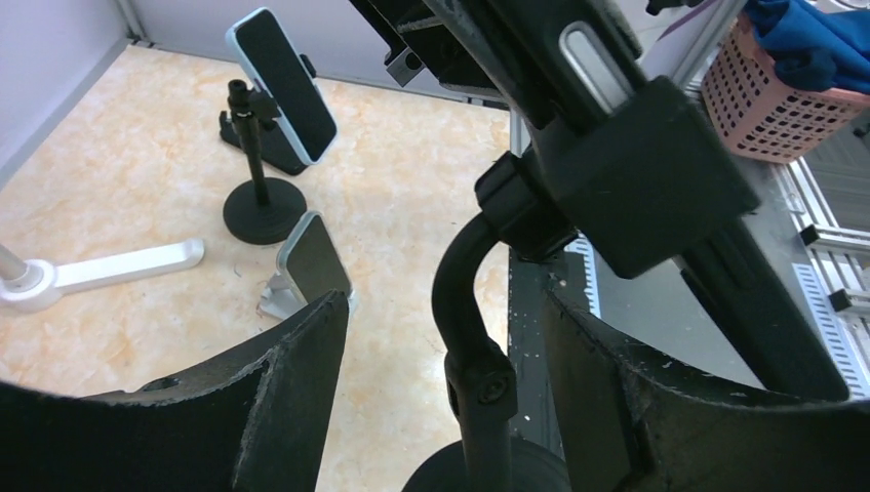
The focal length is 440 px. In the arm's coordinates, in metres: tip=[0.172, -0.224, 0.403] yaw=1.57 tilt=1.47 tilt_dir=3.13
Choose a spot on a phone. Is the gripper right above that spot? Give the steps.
Phone: pixel (258, 41)
Spot straight below the gripper: (416, 471)
Offset right in the picture ~ -0.168 m
Offset up in the picture ~ 0.329 m
Picture right, in the arm's axes = (cos(yaw), sin(yaw)) = (cos(1.57), sin(1.57)) = (0.001, 1.000)
Picture up, in the arm's axes = (-sin(yaw), cos(yaw)) = (-1.000, 0.001)
Move = offset right * picture right + offset up * picture up = -0.168 * (0.001, 1.000) + 0.329 * (-1.000, 0.001) = (-0.329, -0.168) m
New position = tip + move = (0.172, -0.224) + (-0.329, -0.168) = (-0.157, -0.392) m
Distance to move = sqrt((-0.329)**2 + (-0.168)**2) = 0.369 m
Lined up (within 0.02 m)? 0.369 >= 0.02, so no
